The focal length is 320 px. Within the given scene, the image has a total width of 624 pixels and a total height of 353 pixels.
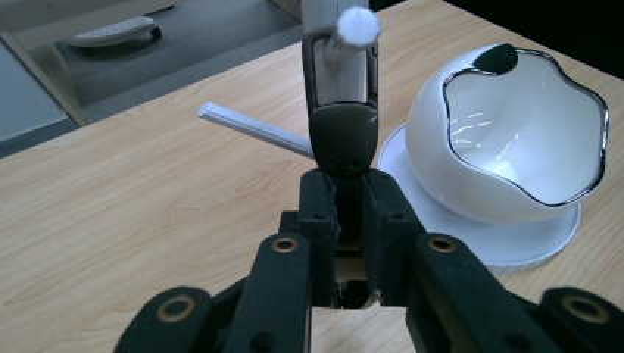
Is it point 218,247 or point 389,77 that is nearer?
point 218,247

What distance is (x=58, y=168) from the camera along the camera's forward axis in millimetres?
330

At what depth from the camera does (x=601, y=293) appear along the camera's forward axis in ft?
0.75

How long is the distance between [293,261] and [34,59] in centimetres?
145.9

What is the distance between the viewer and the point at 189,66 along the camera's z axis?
1.49m

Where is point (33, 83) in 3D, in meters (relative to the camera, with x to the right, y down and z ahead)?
(-0.964, -0.323, 1.098)

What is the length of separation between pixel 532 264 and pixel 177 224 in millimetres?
286

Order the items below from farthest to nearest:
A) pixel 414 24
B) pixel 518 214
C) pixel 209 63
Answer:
1. pixel 209 63
2. pixel 414 24
3. pixel 518 214

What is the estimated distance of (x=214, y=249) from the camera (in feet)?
0.87

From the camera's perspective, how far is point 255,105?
0.38 meters

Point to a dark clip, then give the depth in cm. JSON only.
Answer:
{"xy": [342, 136], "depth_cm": 11.4}

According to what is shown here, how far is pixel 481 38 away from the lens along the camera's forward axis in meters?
0.44

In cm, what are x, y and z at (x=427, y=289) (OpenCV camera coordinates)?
(2.4, 2.4, 6.6)

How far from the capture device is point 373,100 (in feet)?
0.37

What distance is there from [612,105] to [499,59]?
243mm

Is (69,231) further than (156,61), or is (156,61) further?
(156,61)

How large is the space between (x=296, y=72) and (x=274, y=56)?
0.176ft

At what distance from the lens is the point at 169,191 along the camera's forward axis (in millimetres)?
303
